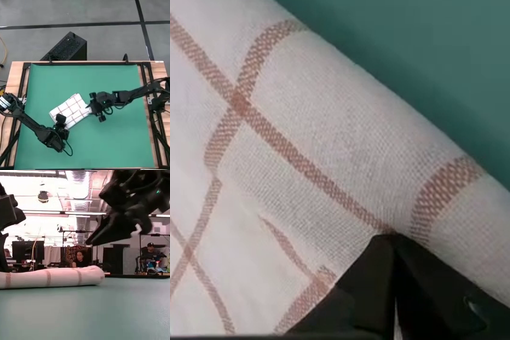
[request] Checking: how far is the cloth at (330, 160) from my camera right now?
Options: 4.3 inches | 17.0 inches | 33.6 inches | 8.6 inches
[reply] 4.3 inches
[request] quick q: point (420, 247) farther from cam than point (250, 260)?
Options: Yes | No
[reply] No
[request] Is point (362, 168) at less than 7 inches from the camera?
Options: Yes | No
[reply] Yes
